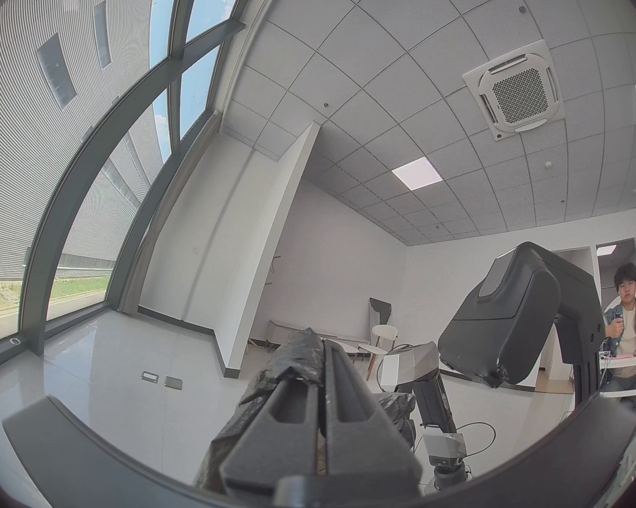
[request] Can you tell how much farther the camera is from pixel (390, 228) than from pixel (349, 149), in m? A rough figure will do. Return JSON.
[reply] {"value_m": 1.9}
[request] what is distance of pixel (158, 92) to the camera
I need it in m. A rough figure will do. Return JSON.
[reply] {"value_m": 0.8}
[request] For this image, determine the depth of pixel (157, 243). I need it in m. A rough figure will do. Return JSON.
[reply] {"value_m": 2.1}
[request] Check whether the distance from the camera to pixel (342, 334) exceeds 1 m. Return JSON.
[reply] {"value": true}
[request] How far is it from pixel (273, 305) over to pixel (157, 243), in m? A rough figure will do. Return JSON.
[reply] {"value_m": 1.9}
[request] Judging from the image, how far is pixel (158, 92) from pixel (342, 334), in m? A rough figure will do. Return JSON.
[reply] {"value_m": 4.1}
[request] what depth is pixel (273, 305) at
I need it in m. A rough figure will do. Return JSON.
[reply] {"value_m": 3.0}
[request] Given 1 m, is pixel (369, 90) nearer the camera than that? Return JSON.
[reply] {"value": false}
